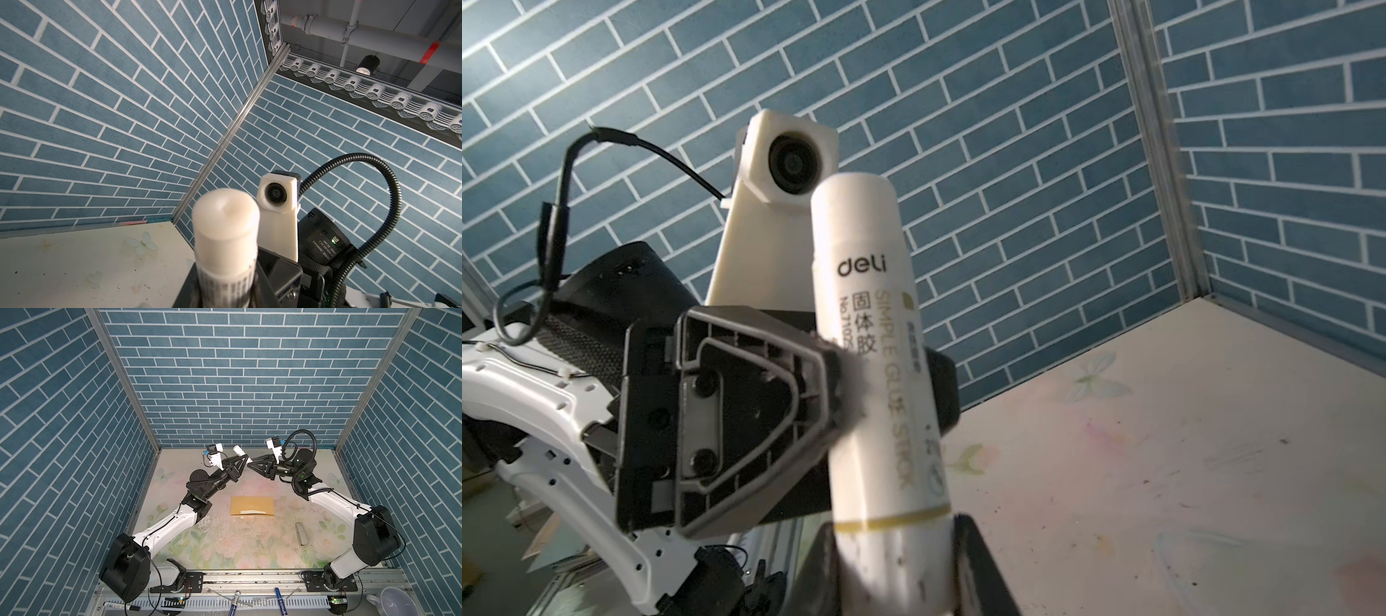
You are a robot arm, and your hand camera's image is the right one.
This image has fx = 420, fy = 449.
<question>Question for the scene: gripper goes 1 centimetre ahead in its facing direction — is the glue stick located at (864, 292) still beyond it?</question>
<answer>Yes.</answer>
